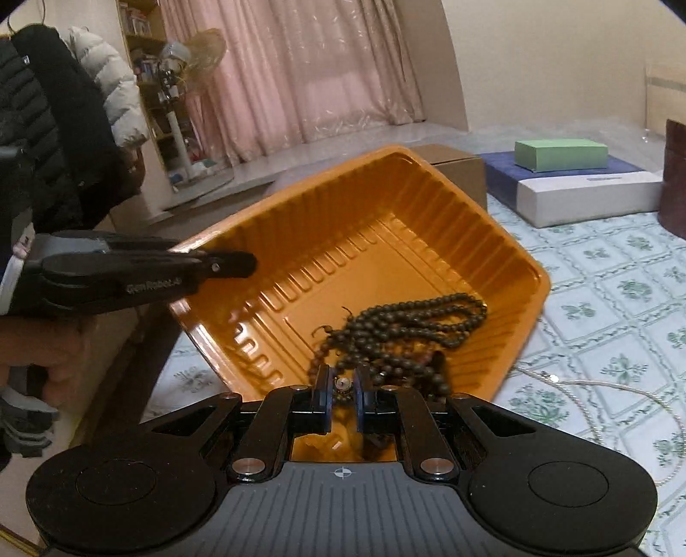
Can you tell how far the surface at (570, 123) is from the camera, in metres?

1.060 metres

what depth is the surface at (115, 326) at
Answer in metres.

1.121 metres

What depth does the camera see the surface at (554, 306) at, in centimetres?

27.1 centimetres

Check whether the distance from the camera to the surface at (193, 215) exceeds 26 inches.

yes

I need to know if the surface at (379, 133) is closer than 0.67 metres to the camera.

no

